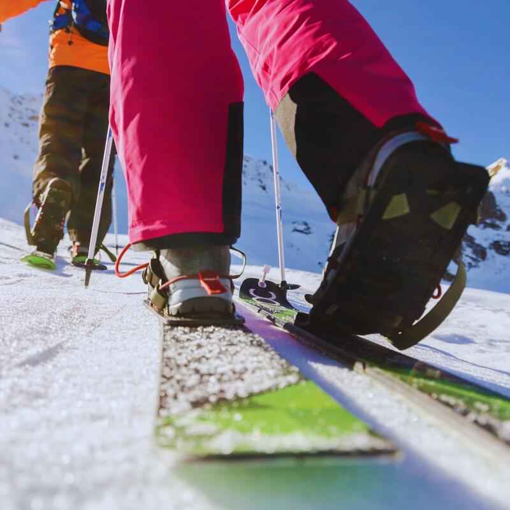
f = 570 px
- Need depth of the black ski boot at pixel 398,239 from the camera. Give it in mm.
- ~601mm
